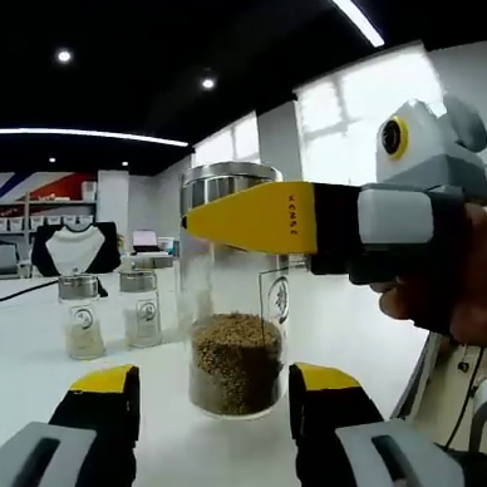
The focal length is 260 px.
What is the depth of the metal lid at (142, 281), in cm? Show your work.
Physical size: about 4.2 cm
Edges: (119, 281), (156, 281)
Size in pixels = 156 - 119 = 37 px
Distance = focal length * physical size / size in pixels = 260 * 4.2 / 37 = 29.5 cm
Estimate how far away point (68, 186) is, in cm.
464.8
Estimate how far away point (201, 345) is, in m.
0.11
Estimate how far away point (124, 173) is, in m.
5.23
